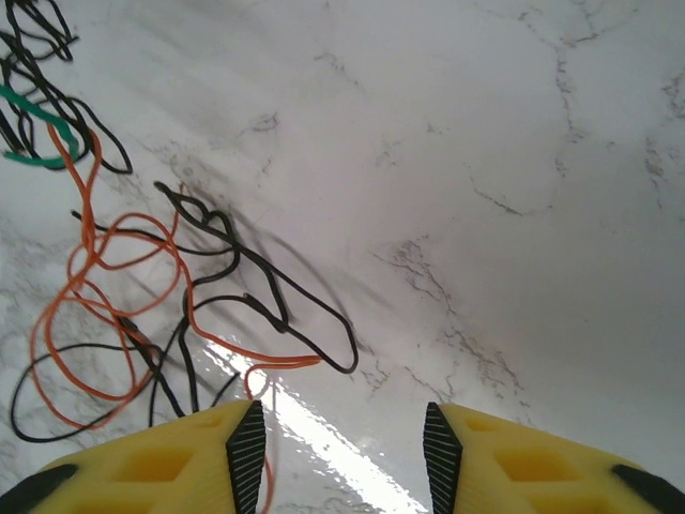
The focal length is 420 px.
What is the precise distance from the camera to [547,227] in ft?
0.481

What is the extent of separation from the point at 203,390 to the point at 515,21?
0.639ft

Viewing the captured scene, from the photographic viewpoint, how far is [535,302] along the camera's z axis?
0.480 ft

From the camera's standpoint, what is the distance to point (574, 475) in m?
0.062

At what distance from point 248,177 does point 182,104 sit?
0.054 meters

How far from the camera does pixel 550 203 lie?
5.78 inches

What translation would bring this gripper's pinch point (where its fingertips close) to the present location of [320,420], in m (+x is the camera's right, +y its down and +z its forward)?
(-0.009, 0.029, 0.076)

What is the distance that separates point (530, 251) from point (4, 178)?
277mm

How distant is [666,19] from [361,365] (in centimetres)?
15.9

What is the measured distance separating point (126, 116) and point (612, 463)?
23.5 cm

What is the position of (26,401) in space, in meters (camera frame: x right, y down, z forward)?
(-0.167, 0.074, 0.222)

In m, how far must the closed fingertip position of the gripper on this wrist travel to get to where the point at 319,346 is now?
0.078

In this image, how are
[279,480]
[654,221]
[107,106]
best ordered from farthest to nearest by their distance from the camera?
[107,106], [279,480], [654,221]

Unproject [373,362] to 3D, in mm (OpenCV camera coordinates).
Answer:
(12, 40, 164)

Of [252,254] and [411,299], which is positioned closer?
[411,299]

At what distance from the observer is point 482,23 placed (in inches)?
6.23

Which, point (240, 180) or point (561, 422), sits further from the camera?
point (240, 180)

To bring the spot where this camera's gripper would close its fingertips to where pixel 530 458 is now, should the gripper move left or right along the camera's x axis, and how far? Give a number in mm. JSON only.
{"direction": "right", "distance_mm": 32}

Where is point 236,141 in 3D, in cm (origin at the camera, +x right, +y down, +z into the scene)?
(-4.8, -5.3, 19.0)

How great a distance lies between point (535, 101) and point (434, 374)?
10.5cm

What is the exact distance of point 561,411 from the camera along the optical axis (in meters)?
0.142

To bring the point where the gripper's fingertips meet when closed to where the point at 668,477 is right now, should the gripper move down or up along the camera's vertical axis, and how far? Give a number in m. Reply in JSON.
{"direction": "down", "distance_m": 0.032}

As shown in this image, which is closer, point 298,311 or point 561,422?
point 561,422

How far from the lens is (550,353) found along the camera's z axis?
5.67 inches

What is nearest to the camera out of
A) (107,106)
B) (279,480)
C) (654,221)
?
(654,221)

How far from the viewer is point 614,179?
0.141 m

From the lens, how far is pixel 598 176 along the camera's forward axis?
0.143 meters
